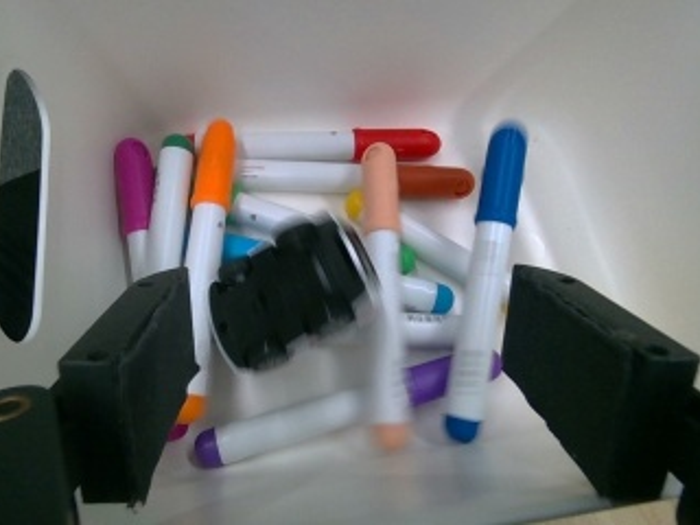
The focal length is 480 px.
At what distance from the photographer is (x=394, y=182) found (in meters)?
0.219

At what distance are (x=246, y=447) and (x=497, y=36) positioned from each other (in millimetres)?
213

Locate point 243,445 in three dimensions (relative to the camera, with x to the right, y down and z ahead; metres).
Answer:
(-0.043, 0.074, 0.188)

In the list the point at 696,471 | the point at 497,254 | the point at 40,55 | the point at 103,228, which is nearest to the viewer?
the point at 696,471

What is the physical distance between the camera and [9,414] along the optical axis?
0.189ft

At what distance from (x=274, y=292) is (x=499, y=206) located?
103mm

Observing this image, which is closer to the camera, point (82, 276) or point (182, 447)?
point (82, 276)

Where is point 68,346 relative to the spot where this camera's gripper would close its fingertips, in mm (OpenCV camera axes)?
(-86, 20, 28)

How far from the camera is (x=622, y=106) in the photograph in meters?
0.228

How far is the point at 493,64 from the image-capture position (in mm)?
241

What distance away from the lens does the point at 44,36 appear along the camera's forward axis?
0.483 feet

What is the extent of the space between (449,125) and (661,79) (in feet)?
0.309

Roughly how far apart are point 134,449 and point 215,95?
18.9 centimetres

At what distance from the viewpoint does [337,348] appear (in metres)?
0.213

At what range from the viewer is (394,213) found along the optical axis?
0.212 meters

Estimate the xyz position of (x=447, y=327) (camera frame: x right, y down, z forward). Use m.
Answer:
(0.043, 0.029, 0.216)

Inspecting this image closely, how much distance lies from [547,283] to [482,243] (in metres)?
0.115

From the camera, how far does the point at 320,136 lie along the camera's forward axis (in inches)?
9.56

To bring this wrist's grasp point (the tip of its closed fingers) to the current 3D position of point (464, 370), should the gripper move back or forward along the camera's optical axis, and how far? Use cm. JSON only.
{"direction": "forward", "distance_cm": 7.8}

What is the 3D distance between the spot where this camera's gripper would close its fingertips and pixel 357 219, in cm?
12.0

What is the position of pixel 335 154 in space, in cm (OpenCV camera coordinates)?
(-0.8, -5.5, 24.3)

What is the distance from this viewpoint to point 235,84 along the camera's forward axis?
216mm

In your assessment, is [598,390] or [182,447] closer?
[598,390]

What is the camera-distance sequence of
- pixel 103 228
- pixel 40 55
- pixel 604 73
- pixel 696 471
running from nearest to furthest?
pixel 696 471 < pixel 40 55 < pixel 103 228 < pixel 604 73

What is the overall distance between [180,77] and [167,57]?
1.2cm

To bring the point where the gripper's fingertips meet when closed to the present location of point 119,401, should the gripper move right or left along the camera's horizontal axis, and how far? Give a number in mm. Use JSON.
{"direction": "left", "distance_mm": 30}

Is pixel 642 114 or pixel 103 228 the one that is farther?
pixel 642 114
